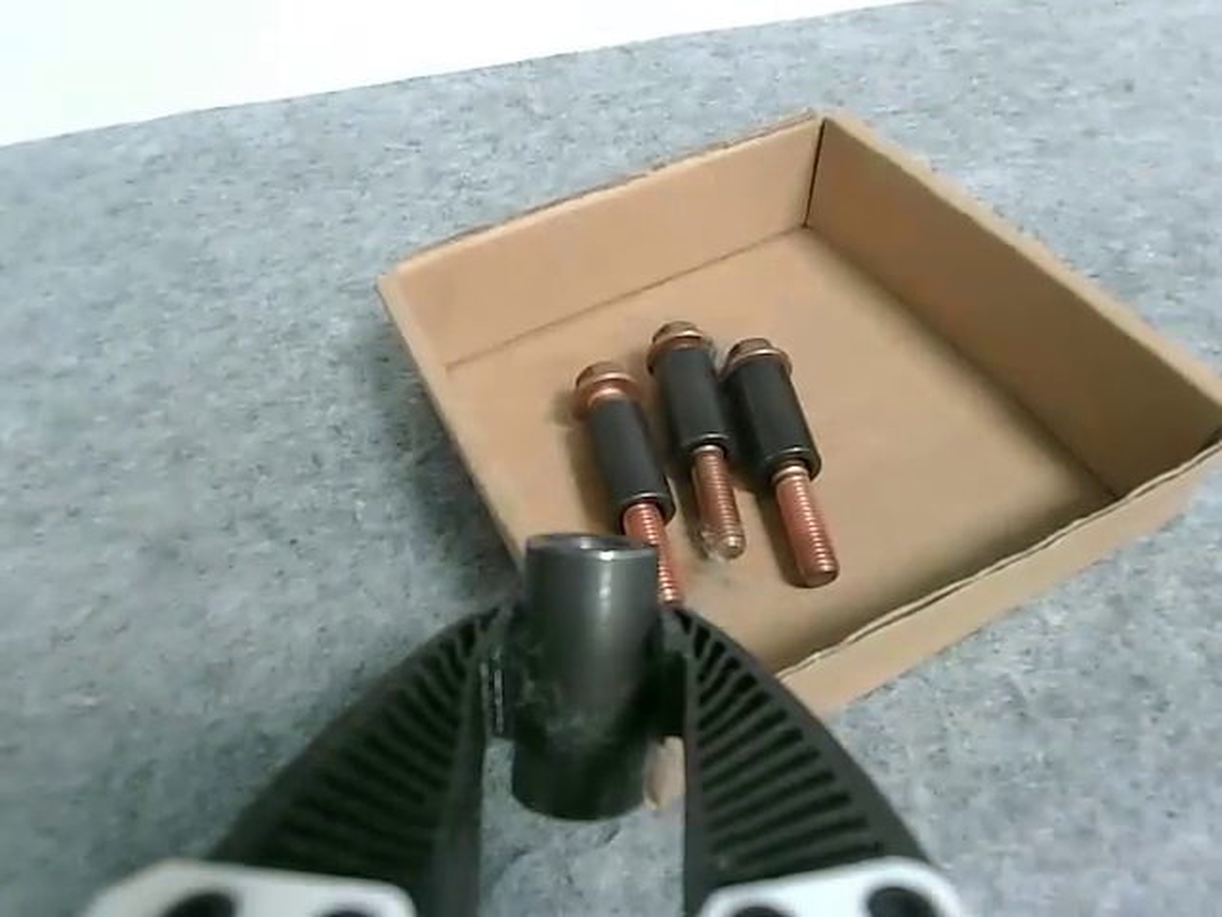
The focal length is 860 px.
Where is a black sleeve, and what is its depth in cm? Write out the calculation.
Location: (579, 658)
Edge pixels: (567, 819), (588, 535)
Size in the image = √((588 - 567)² + (819 - 535)²) = 285 px
Real size ≈ 3.6 cm
Depth = focal length · real size / size in the image = 860 · 3.6 / 285 = 10.9 cm
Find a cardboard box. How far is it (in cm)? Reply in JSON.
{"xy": [991, 316], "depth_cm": 24.4}
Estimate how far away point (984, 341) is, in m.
0.249
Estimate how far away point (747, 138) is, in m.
0.275
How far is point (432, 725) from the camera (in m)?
0.097
